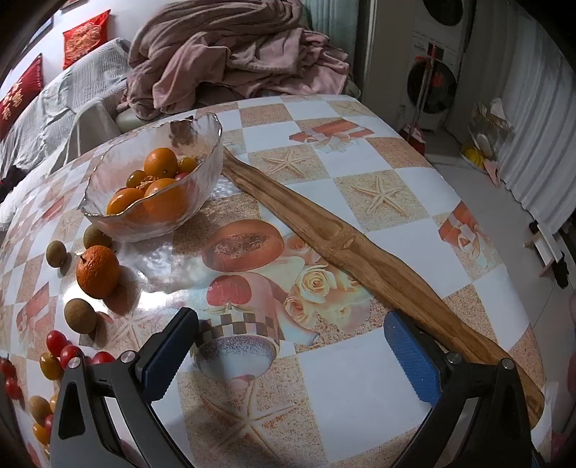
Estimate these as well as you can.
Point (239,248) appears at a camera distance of 0.141 m.
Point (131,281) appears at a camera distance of 0.124 m.
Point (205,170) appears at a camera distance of 0.127 m.
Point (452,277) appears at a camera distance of 0.125 m.
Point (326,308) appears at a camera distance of 0.117 m.
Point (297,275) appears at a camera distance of 0.129 m.
